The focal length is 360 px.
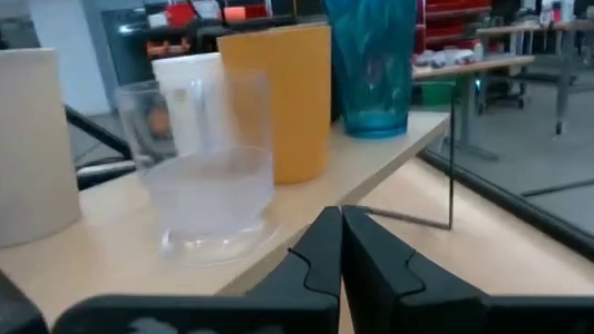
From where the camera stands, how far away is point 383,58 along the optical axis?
1.069 feet

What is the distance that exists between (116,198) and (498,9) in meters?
4.772

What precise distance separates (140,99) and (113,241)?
87 mm

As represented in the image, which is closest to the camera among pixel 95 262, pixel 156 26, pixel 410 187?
pixel 95 262

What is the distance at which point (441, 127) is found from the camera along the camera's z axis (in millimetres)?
388

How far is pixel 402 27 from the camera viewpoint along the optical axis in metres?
0.318

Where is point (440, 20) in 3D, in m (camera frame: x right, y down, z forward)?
(1.655, -1.686, 4.077)

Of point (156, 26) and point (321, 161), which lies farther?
point (156, 26)

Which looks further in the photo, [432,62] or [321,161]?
[432,62]

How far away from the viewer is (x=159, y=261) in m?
0.177

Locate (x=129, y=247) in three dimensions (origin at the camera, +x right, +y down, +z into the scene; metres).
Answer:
(-0.089, 0.043, 0.193)

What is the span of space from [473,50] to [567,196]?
4.830 ft

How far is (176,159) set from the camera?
6.78 inches

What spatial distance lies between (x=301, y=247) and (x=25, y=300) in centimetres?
8.9

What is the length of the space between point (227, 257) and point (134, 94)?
0.088m

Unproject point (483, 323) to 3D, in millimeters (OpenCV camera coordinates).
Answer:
(18, 15, 35)

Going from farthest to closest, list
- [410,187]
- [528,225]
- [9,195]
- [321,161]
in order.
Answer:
[410,187] → [528,225] → [321,161] → [9,195]

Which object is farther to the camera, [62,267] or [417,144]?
[417,144]

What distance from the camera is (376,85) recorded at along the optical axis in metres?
0.336

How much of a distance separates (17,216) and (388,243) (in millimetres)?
226

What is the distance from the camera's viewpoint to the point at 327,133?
27.5 centimetres

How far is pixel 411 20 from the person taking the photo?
0.322m

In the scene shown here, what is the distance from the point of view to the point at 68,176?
233mm
